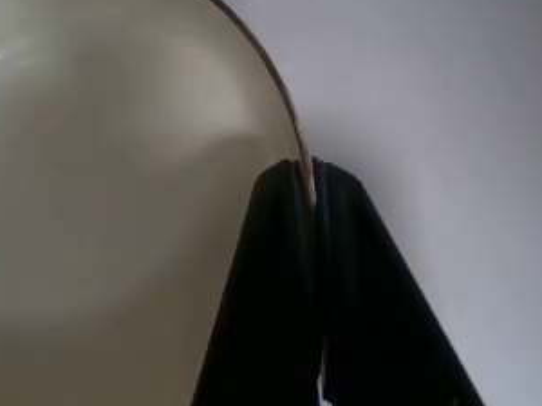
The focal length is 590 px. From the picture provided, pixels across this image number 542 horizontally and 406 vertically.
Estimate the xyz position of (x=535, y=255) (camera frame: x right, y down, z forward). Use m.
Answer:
(0.071, 0.014, 0.159)

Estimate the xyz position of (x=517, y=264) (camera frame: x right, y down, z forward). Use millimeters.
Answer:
(66, 16, 159)

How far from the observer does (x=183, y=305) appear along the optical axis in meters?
0.16

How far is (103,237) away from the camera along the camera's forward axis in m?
0.16

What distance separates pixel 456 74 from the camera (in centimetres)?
17.3

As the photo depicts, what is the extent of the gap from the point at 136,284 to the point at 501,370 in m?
0.10

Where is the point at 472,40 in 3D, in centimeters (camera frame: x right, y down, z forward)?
(5.9, -4.8, 17.5)

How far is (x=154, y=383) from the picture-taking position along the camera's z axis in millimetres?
157

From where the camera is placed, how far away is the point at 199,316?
0.513 feet

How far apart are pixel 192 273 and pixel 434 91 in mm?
87

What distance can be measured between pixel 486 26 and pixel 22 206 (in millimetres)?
144

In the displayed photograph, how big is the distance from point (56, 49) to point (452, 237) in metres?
0.12

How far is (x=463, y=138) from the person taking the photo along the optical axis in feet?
0.55

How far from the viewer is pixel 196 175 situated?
159 millimetres

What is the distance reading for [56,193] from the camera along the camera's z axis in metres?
0.17

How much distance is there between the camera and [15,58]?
6.49 inches

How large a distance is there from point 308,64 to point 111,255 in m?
0.08

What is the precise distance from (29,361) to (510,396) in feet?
0.42
